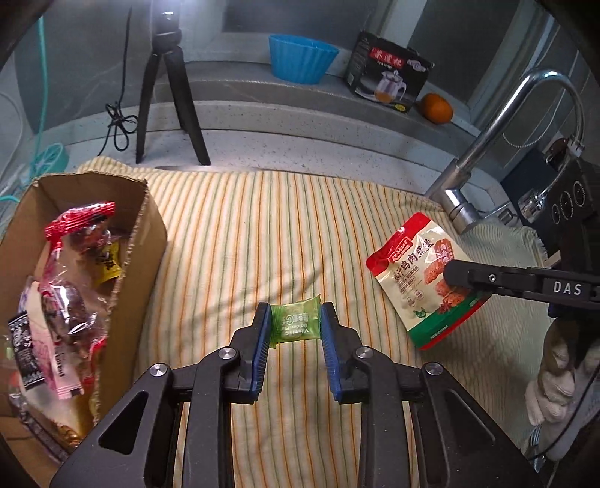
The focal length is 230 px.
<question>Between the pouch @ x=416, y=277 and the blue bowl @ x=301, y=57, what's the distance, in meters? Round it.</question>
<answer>The straight-line distance between the pouch @ x=416, y=277 and the blue bowl @ x=301, y=57 is 0.31 m.</answer>
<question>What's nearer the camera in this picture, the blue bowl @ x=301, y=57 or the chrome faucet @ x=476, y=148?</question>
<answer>In the comparison between the blue bowl @ x=301, y=57 and the chrome faucet @ x=476, y=148, the closer to the camera is the chrome faucet.</answer>
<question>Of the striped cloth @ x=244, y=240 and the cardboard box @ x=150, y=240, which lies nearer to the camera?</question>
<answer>Looking at the striped cloth @ x=244, y=240 and the cardboard box @ x=150, y=240, what sits nearer the lens is the cardboard box.</answer>
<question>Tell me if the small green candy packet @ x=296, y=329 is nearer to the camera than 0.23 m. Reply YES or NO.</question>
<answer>YES.</answer>
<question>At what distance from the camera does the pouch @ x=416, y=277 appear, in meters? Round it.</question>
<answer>The estimated depth of the pouch @ x=416, y=277 from the camera is 0.16 m.</answer>
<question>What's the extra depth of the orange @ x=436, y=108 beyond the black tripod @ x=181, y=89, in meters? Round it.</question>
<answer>Measured from the camera, the orange @ x=436, y=108 sits behind the black tripod @ x=181, y=89 by 0.14 m.</answer>
